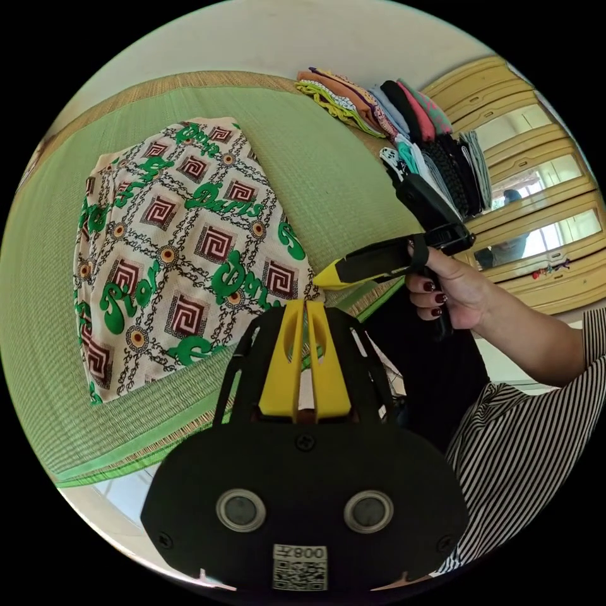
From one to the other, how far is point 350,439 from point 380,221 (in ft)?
1.219

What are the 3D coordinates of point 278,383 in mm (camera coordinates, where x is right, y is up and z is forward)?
(-12, -32, 71)

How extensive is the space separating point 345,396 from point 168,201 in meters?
0.250

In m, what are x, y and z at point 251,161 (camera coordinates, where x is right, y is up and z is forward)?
(-0.081, 0.222, 0.206)

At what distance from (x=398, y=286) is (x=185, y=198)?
378mm

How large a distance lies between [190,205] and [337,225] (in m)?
0.203

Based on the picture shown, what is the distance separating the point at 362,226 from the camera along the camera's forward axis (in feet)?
0.920

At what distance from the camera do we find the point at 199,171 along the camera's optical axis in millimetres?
168

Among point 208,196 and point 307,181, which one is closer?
point 208,196

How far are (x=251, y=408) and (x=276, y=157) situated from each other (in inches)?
13.19

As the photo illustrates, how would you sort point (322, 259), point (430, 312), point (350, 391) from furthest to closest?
1. point (322, 259)
2. point (430, 312)
3. point (350, 391)

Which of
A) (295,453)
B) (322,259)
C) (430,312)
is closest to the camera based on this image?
(295,453)

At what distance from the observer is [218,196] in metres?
0.176

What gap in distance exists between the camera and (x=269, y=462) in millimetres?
41

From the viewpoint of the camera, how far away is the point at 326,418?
0.061 m

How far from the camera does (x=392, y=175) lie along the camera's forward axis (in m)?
0.453

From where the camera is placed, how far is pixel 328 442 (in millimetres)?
46

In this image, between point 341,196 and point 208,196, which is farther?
point 341,196

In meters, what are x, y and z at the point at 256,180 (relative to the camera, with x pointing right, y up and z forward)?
(-0.067, 0.178, 0.204)

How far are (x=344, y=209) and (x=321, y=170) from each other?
9.6 cm

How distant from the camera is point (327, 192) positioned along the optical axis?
259mm

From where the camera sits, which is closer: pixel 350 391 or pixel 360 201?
pixel 350 391

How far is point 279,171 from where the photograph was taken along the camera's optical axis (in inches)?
8.88
